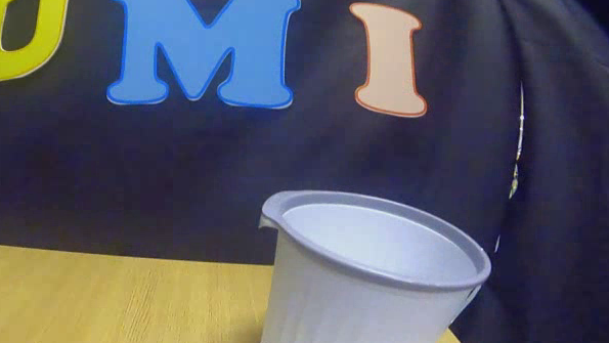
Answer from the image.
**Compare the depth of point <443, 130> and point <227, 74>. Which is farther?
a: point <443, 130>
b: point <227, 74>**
a

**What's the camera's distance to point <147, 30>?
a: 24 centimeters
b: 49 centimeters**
b

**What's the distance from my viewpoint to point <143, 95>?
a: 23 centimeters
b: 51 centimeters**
b

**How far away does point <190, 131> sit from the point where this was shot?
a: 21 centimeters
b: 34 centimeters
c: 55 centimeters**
c

